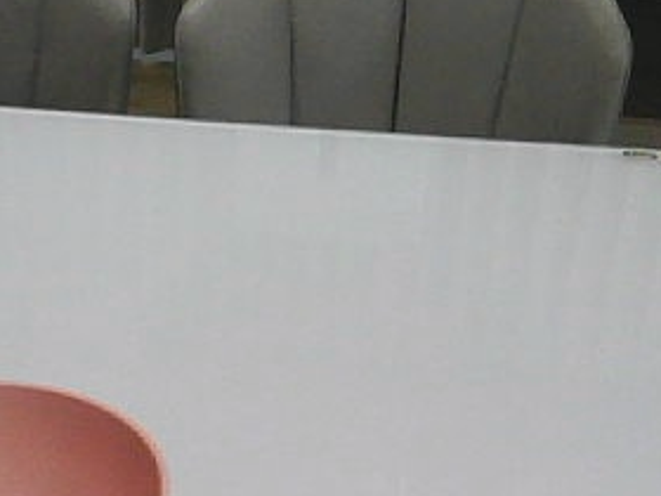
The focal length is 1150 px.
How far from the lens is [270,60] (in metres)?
1.241

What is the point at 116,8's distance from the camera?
1218 mm

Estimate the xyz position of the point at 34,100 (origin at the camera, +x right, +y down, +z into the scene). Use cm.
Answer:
(-33.6, -16.7, 130.8)

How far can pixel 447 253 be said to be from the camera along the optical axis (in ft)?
2.227

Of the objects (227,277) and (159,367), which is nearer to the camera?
(159,367)

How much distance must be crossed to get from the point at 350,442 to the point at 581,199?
13.74 inches

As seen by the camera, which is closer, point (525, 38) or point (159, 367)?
point (159, 367)

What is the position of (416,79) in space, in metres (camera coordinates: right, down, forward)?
(0.093, -0.183, 1.279)

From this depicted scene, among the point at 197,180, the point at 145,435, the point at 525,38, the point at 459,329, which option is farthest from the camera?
the point at 525,38

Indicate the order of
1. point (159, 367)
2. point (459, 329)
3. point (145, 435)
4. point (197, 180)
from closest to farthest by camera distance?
point (145, 435)
point (159, 367)
point (459, 329)
point (197, 180)

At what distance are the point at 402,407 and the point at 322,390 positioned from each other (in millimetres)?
37

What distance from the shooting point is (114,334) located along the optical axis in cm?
56.3

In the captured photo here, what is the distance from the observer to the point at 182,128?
34.54 inches

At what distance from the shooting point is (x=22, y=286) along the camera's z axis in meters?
0.609

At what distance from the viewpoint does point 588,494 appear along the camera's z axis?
0.457 m

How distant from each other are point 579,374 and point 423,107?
2.497 feet

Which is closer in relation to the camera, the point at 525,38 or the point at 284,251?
the point at 284,251

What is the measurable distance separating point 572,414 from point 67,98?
88.5 cm

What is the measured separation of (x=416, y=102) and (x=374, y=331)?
2.408ft

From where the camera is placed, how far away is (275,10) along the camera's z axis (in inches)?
48.84

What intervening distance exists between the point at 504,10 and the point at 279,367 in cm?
78.5

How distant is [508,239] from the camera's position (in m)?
0.703

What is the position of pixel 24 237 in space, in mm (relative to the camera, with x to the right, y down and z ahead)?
(-179, -6, 671)
